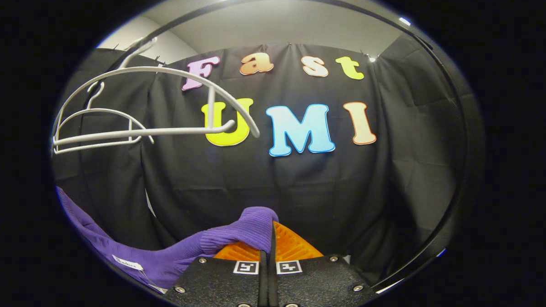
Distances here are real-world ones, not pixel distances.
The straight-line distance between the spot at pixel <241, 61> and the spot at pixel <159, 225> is 1.414 m.
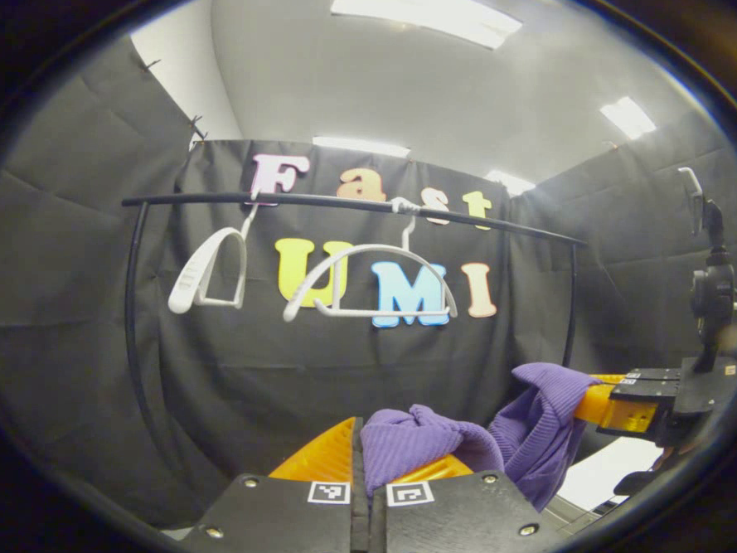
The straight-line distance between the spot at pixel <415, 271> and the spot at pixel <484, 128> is 2.196 m.
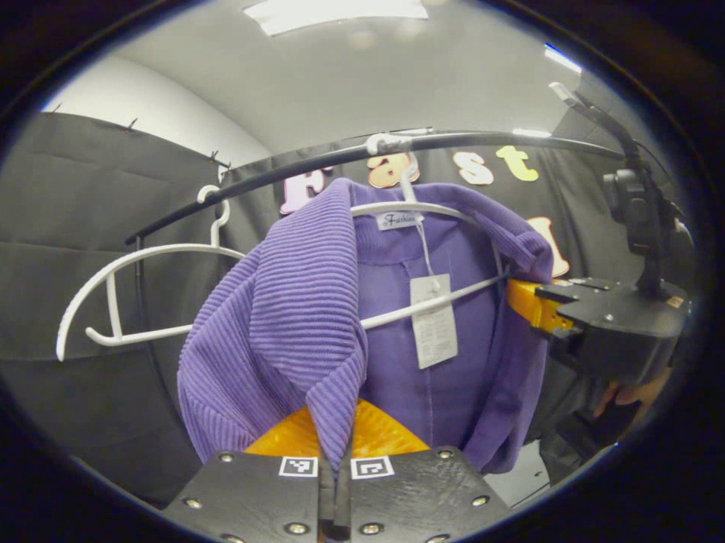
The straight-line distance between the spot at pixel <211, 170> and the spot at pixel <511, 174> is 1.598 m.
